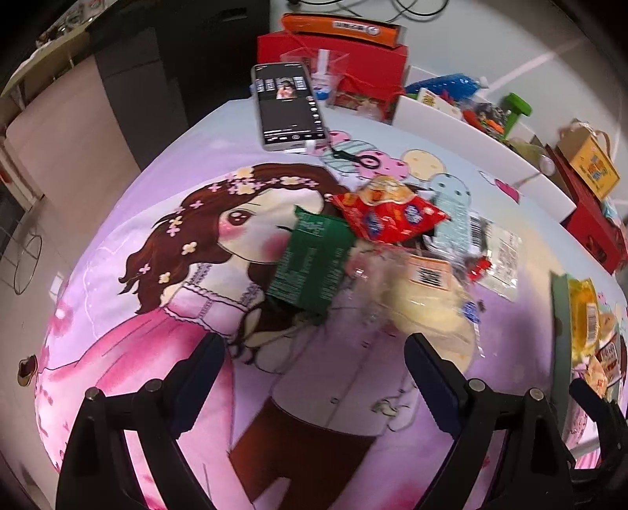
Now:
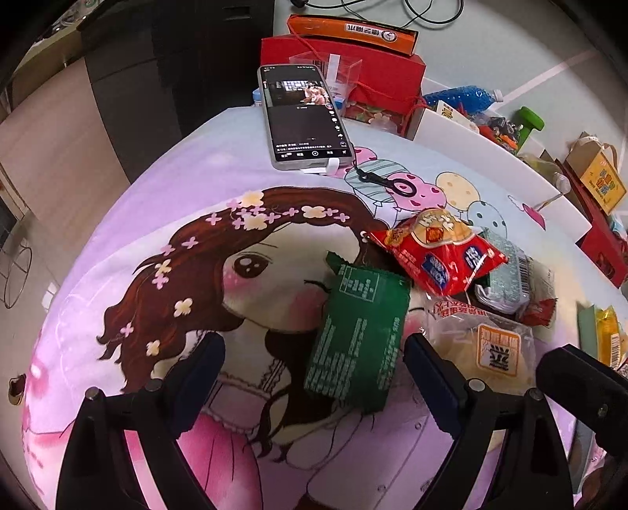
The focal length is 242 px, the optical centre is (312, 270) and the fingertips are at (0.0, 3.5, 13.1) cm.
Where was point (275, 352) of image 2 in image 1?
[254, 278]
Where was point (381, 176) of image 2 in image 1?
[350, 153]
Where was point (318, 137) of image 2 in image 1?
[299, 124]
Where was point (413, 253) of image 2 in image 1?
[360, 209]
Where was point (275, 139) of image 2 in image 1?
[265, 126]
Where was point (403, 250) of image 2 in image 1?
[353, 205]
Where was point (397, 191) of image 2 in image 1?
[363, 164]
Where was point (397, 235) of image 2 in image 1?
[352, 197]
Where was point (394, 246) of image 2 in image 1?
[348, 205]
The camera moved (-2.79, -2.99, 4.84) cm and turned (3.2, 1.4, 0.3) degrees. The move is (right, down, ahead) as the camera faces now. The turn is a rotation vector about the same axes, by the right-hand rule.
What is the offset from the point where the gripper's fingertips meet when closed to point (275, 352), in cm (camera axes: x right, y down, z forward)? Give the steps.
In image 1: (254, 278)
Lens distortion: small
Corrected for the turn = (254, 278) rotated by (-3.2, -1.4, -0.3) degrees = (248, 292)
Shift in y = 292 - 352 = -60 px
Pixels from centre = 292 - 270 = 22 px
Depth = (focal length × move down - pixels from centre × move ahead) / shift = (242 × (-2.99) - 22 × 4.84) / (-60) = (-723.58 - 106.48) / (-60) = -830.06 / (-60) = 13.8 cm
Right of the camera ≈ -2.2 cm
Down from the camera ≈ 4.9 cm
Offset = (right, down, depth) - fingertips = (-2.2, 4.9, 13.8) - (0.0, 3.5, 13.1) = (-2.2, 1.4, 0.7) cm
Would closing now pinch that exact spot? maybe
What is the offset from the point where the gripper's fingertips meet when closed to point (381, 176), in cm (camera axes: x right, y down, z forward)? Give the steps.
In image 1: (350, 153)
Lens distortion: small
Corrected for the turn = (350, 153) rotated by (-3.2, -1.4, -0.3) degrees = (343, 169)
Shift in x = 343 - 381 = -38 px
Pixels from centre = 343 - 312 = 31 px
Depth = (focal length × move right - pixels from centre × move ahead) / shift = (242 × (-2.79) - 31 × 4.84) / (-38) = (-675.18 - 150.04) / (-38) = -825.22 / (-38) = 21.7 cm
Right of the camera ≈ 6.7 cm
Down from the camera ≈ -9.2 cm
Offset = (right, down, depth) - fingertips = (6.7, -9.2, 21.7) - (0.0, 3.5, 13.1) = (6.7, -12.7, 8.6) cm
Would closing now pinch that exact spot? no
